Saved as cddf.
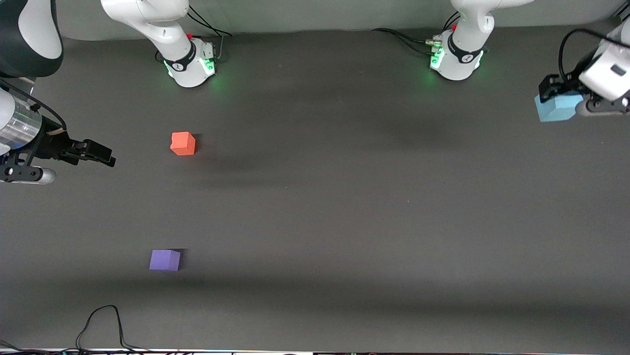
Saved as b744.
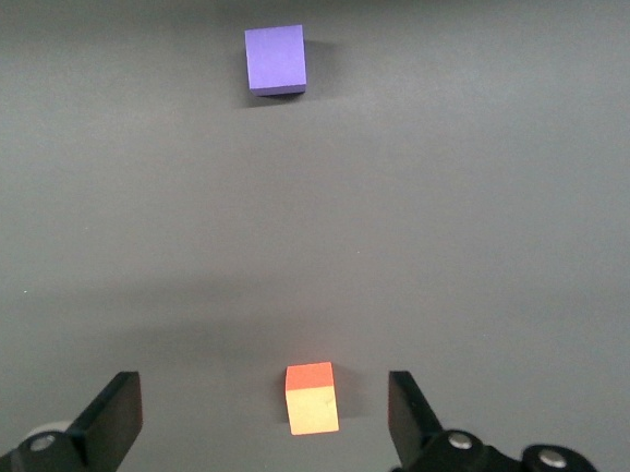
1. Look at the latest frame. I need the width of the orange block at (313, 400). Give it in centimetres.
6.3cm
